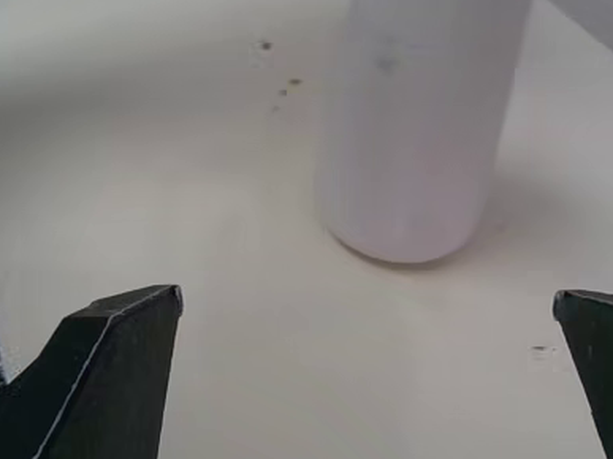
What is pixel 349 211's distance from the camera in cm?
27.0

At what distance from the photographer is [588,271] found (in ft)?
0.999

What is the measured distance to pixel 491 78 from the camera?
22.9cm

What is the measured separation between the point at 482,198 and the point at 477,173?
0.027m

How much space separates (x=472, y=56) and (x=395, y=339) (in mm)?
123

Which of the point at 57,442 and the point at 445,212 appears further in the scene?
the point at 445,212

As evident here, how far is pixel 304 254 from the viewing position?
0.977 ft

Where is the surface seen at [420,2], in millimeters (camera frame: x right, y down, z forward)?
(37, -73, 201)

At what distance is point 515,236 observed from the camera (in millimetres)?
316

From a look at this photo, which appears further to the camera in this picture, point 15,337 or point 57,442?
point 15,337

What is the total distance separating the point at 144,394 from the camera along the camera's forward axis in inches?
3.35

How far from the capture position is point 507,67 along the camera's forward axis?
23.8 cm

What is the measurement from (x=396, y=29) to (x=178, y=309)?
0.463 ft

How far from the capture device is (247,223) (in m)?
0.308

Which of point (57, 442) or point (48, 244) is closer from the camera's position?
point (57, 442)

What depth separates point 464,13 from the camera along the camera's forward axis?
20.2 cm

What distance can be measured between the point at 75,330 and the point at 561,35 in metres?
0.459

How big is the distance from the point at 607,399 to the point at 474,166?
17.9 cm

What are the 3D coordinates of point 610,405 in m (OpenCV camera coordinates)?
(0.043, 0.025, 0.087)

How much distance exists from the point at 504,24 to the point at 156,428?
18.3 cm

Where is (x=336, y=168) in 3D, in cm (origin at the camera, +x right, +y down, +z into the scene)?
(1.3, -2.5, 26.3)
